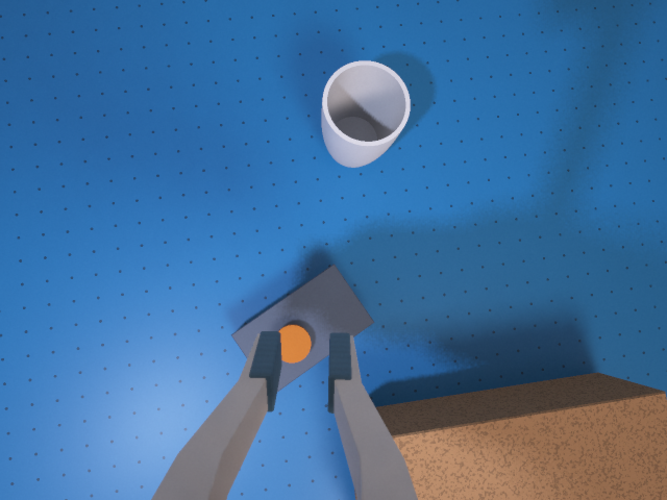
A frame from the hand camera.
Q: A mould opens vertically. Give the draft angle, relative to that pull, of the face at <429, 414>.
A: 0 degrees
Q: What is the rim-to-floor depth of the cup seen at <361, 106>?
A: 0.054 meters
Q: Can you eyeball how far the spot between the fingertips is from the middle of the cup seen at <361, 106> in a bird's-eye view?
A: 0.122 meters
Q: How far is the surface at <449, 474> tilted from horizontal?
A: 0 degrees
